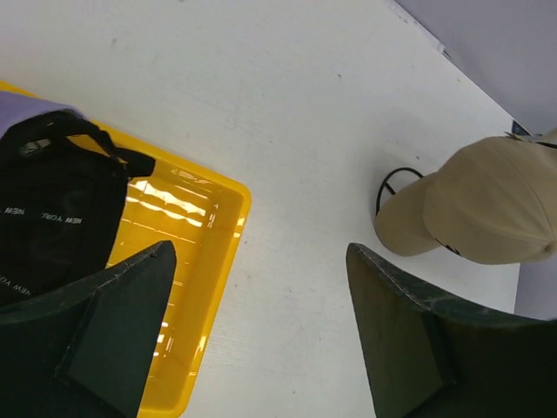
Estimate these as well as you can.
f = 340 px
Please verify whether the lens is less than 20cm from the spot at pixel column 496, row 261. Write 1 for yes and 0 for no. 0
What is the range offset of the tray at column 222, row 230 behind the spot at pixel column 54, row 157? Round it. 7cm
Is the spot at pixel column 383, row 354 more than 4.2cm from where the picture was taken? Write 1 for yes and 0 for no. 1
